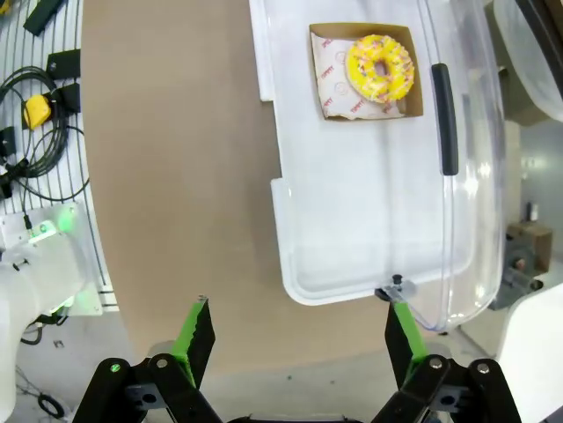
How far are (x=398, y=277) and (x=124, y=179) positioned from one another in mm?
400

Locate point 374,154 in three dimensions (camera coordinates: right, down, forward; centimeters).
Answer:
(12.6, -8.8, 41.8)

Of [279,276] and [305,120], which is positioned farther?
[279,276]

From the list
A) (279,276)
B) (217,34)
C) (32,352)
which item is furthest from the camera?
(32,352)

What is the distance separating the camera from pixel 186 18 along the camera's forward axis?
36.3 cm

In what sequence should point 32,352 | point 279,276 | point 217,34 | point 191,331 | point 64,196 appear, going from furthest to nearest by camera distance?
point 32,352 → point 64,196 → point 279,276 → point 217,34 → point 191,331

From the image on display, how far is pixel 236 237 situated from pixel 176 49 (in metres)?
0.27

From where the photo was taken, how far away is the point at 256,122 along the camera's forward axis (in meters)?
0.40

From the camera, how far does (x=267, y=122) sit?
0.40 meters

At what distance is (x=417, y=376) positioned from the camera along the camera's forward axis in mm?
84

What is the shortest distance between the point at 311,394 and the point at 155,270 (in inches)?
54.47

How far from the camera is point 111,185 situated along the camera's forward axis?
40.0 cm

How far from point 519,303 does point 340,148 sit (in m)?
0.53

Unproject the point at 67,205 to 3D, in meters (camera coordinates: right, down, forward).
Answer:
(-0.422, -0.026, 0.527)

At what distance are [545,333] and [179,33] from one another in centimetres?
99.6

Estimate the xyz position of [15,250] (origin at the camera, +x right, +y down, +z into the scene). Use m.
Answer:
(-0.468, 0.056, 0.416)

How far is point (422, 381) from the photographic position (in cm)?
8.2

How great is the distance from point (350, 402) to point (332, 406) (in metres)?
0.10

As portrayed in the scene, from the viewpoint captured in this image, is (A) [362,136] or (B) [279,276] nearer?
(A) [362,136]

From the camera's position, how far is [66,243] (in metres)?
0.52

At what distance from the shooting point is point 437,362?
8.9 centimetres

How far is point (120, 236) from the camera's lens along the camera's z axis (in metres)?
0.42

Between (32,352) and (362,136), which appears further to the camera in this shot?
(32,352)
